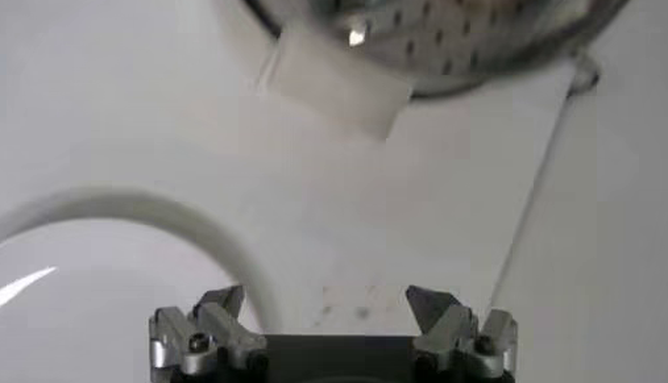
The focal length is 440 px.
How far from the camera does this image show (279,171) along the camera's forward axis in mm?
450

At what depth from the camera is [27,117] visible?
0.379 m

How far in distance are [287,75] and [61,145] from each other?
0.263m

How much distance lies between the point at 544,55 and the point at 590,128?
272mm

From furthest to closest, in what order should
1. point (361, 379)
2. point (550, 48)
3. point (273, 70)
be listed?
point (550, 48) > point (273, 70) > point (361, 379)

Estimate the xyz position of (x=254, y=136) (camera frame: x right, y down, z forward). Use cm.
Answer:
(-8.1, -5.6, 44.1)

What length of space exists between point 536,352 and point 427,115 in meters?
0.270

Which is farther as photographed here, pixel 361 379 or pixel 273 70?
pixel 273 70

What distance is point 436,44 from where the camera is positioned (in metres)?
0.330

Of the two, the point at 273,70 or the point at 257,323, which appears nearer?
the point at 273,70

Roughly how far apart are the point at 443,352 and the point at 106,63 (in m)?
0.392

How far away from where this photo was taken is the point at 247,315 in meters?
0.426

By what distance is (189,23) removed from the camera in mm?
416

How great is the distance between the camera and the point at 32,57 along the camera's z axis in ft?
1.239

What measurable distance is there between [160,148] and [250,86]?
109mm

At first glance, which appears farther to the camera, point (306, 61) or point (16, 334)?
point (16, 334)

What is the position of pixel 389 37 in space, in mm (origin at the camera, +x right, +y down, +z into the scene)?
(39, -111, 318)

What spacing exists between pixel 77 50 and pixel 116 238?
0.178 m

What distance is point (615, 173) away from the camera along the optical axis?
0.482 metres

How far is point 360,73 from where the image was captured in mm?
263

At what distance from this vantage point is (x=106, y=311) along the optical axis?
1.321 feet

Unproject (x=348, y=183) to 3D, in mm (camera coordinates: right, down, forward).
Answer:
(14, -8, 472)

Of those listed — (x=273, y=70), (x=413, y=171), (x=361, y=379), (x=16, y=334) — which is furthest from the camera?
(x=413, y=171)
